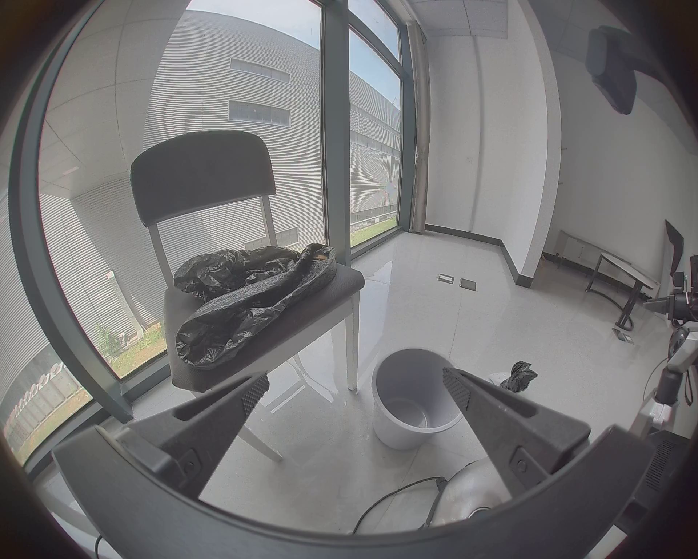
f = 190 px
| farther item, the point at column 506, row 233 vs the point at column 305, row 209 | the point at column 506, row 233 |
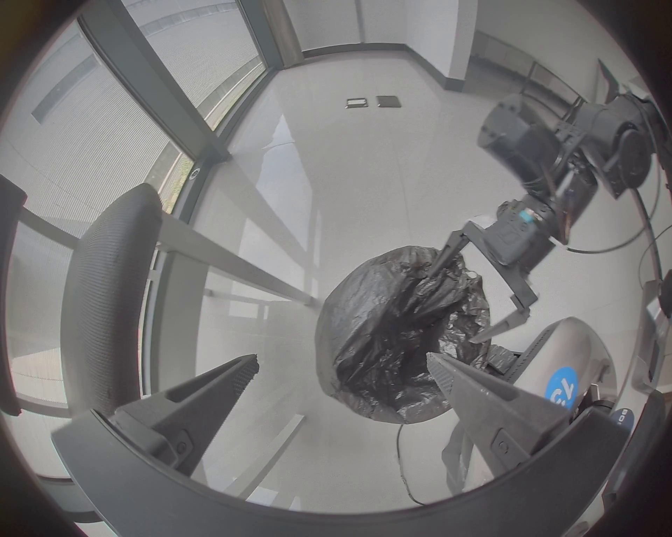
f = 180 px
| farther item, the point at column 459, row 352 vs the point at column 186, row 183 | the point at column 186, row 183 |
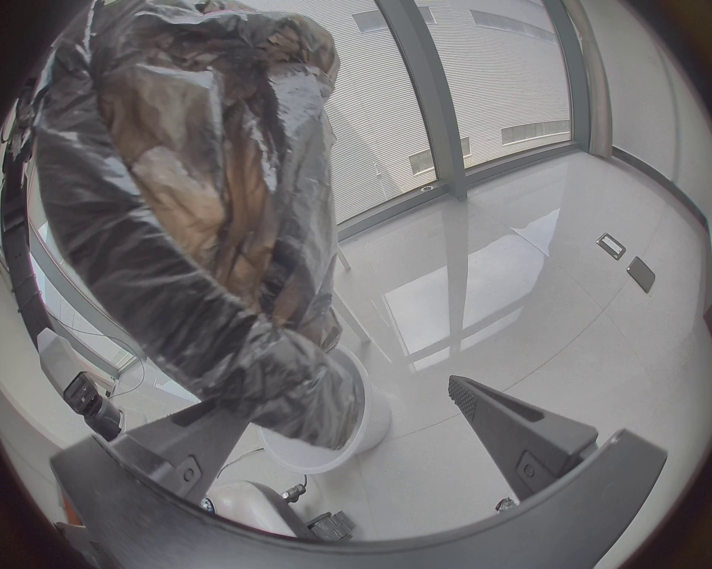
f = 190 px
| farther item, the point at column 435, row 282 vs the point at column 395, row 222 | the point at column 395, row 222 |
